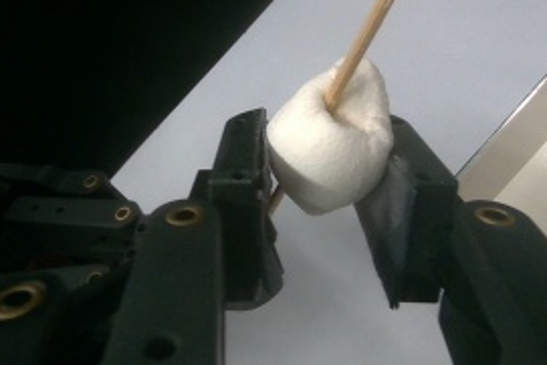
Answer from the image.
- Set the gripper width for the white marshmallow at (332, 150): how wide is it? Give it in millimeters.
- Somewhere near 25 mm.
